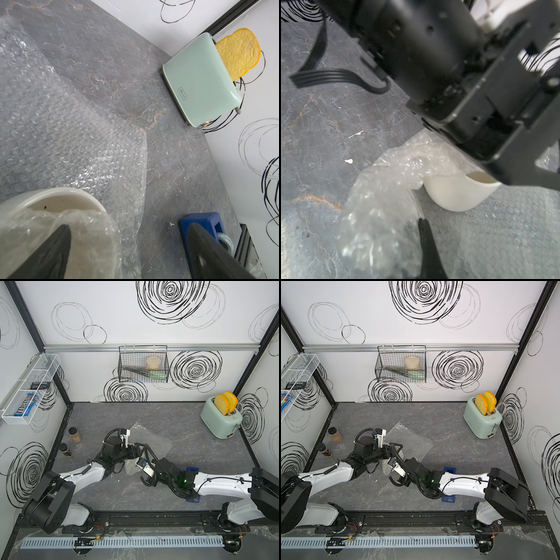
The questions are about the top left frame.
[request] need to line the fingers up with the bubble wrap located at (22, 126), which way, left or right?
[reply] left
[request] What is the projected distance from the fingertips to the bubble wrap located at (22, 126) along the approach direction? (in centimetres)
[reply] 10.5
